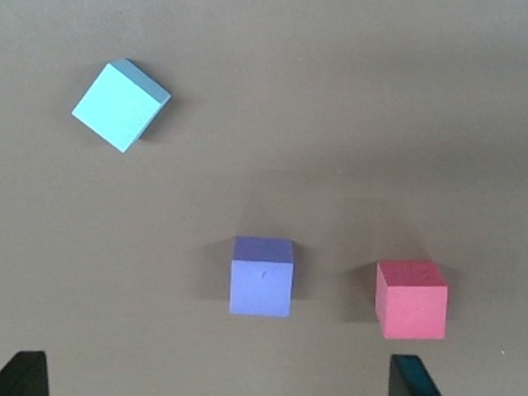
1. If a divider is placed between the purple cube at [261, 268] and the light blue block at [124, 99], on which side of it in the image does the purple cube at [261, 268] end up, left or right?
right
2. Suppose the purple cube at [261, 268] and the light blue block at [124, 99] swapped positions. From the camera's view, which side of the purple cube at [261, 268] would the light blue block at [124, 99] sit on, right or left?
right
